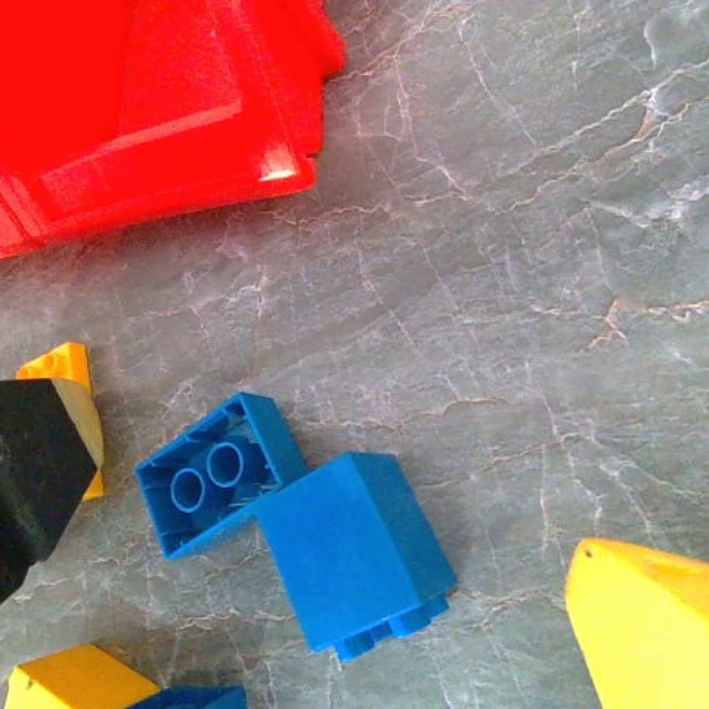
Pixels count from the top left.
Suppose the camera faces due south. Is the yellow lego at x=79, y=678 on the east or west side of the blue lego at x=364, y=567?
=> east
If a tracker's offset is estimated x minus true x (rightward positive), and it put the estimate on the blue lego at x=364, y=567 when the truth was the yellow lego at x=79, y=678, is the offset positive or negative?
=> positive
